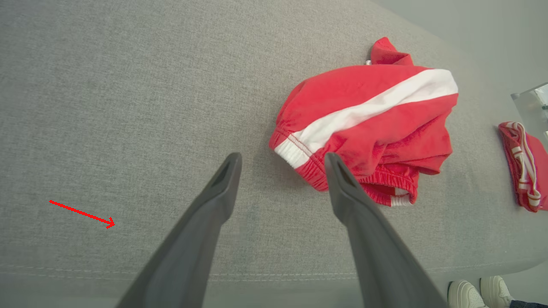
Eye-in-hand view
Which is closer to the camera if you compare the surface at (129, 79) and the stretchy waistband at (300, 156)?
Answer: stretchy waistband at (300, 156)
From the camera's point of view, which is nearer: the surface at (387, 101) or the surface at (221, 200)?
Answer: surface at (221, 200)
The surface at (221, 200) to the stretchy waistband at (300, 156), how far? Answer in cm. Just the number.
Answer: 7.6
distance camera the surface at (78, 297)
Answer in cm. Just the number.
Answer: 14.8
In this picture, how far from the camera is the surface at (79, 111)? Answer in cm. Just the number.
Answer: 16.4
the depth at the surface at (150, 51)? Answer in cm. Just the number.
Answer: 19.7
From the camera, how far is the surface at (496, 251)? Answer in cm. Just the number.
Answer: 31.0
